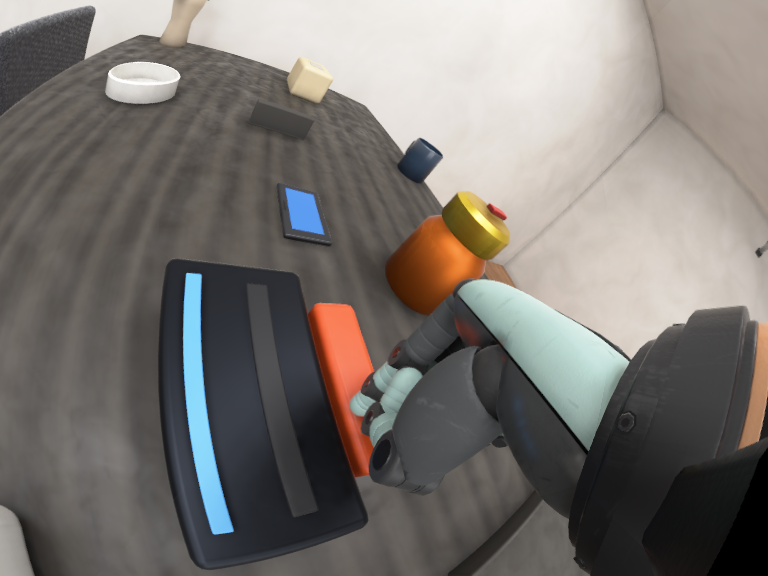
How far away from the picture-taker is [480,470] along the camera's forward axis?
0.889 ft

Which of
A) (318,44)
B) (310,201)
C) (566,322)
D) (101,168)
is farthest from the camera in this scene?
(318,44)

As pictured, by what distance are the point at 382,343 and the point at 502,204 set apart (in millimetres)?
2324

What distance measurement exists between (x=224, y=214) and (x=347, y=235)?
17.1 centimetres

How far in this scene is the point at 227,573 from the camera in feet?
0.33

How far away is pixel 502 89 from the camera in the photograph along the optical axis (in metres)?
1.32

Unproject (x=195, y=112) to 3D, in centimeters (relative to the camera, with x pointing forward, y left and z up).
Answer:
(37.0, 33.2, 30.9)

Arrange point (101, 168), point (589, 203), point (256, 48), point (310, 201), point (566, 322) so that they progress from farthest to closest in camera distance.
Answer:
point (589, 203)
point (256, 48)
point (310, 201)
point (101, 168)
point (566, 322)

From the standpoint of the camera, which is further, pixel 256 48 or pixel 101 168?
pixel 256 48

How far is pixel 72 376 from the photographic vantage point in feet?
0.36

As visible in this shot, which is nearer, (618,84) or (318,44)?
(318,44)

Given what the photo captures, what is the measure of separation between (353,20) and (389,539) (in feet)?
4.91

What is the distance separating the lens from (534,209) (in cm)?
247.3

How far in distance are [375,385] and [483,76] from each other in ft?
5.63

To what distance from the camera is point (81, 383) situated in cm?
11.3

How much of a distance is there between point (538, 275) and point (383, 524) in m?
3.20

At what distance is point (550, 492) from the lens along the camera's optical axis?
43 millimetres

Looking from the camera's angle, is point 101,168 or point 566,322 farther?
point 101,168

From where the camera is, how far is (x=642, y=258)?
1982 millimetres

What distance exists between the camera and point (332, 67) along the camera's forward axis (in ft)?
3.34

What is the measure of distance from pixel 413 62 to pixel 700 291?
2.94m

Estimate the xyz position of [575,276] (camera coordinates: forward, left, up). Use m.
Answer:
(2.544, -1.972, 0.118)

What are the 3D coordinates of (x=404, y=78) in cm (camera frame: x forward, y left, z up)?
(116.1, -10.0, 102.2)
